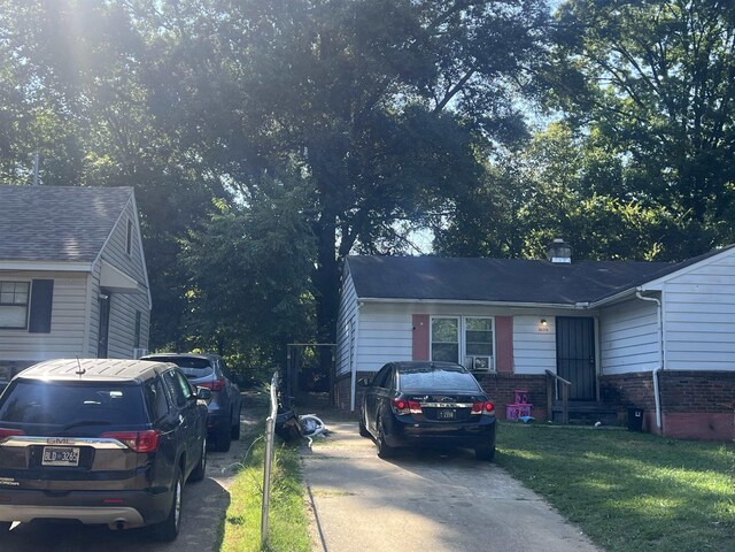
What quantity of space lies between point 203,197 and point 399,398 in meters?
19.5

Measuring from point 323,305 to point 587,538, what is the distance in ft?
82.4

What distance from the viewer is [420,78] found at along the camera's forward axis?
108 feet

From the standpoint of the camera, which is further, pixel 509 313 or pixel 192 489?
pixel 509 313

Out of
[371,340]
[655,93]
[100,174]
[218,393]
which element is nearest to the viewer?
[218,393]

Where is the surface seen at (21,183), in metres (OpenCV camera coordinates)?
(-15.34, -4.10, 35.03)

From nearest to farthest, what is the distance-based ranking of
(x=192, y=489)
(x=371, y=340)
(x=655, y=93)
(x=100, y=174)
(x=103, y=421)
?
(x=103, y=421), (x=192, y=489), (x=371, y=340), (x=100, y=174), (x=655, y=93)

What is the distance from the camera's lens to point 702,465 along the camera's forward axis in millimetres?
12070

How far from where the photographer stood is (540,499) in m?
9.77

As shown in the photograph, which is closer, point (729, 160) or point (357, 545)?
point (357, 545)

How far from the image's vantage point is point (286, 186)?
92.7ft

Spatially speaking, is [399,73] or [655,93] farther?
[655,93]

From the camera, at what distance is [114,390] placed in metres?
7.08

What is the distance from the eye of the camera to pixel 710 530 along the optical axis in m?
7.46

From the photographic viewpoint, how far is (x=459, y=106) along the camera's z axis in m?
35.8

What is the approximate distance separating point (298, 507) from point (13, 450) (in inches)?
127

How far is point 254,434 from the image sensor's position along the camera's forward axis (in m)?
16.0

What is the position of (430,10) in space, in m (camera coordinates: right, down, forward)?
(2.74, -11.59, 34.62)

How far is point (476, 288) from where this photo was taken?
858 inches

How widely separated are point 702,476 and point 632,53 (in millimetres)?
33448

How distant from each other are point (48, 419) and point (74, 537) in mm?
1482

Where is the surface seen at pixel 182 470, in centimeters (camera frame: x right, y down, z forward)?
(-188, 197, 801)

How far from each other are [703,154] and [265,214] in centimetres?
2133
